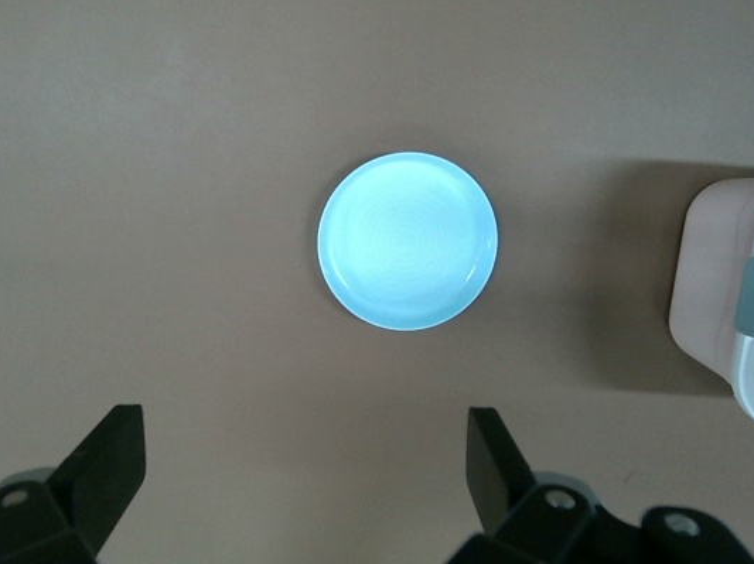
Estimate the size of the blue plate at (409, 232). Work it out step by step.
Real span ≈ 18.5 cm
Edge pixels: (319, 241), (497, 241)
Apparent span = 497 - 319 = 178 px
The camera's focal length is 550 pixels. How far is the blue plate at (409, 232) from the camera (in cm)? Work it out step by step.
Distance from the camera = focal length × real span / apparent span = 550 × 18.5 / 178 = 57.2 cm
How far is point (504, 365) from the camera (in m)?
0.606
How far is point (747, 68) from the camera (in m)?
0.570
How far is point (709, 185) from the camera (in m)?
0.586
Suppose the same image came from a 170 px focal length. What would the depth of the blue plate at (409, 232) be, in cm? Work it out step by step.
Distance from the camera = focal length × real span / apparent span = 170 × 18.5 / 178 = 17.7 cm
